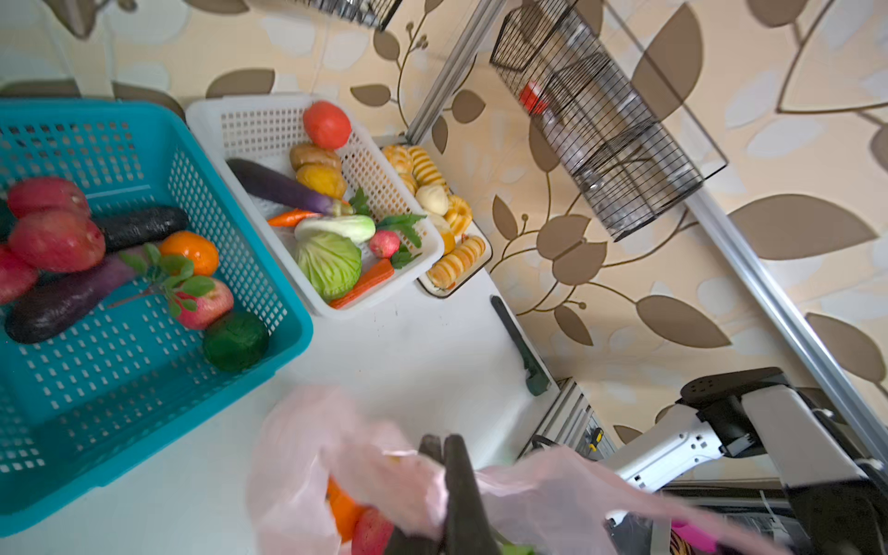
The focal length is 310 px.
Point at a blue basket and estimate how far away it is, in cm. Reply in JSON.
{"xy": [109, 390], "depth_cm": 32.9}
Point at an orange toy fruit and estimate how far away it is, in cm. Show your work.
Position in the image: (325, 120)
Edge pixels: (311, 139), (344, 112)
Span in the image = sqrt((344 - 311)^2 + (139 - 112)^2) = 43 px
Actual span: about 7.2 cm
Depth = focal length * actual span / span in the image = 310 * 7.2 / 43 = 51.9 cm
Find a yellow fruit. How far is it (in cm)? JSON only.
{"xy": [322, 178], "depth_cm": 52.5}
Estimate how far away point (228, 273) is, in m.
0.418
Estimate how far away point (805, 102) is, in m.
0.413
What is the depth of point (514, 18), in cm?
49.4
